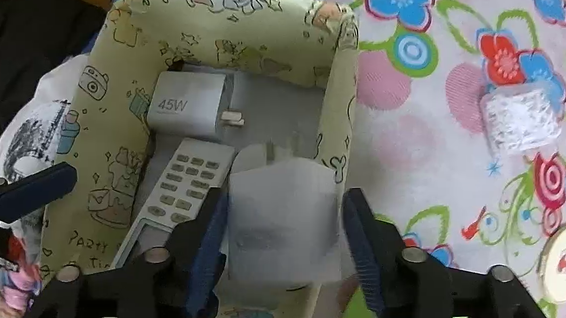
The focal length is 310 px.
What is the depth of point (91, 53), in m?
0.163
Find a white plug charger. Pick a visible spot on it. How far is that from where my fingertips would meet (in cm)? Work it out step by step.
Where the fingertips would meet: pixel (286, 203), depth ≈ 12.9 cm
White plug charger: pixel (190, 104), depth ≈ 21.6 cm
Forward = object depth − fingertip depth = 21.6 − 12.9 = 8.7 cm
Right of the fingertips ≈ -6.9 cm
Down from the fingertips ≈ -4.7 cm
Total distance = √(forward² + right² + down²) = √(8.7² + (-6.9)² + (-4.7)²) = 12.1 cm
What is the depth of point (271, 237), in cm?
10.9
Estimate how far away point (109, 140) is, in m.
0.181
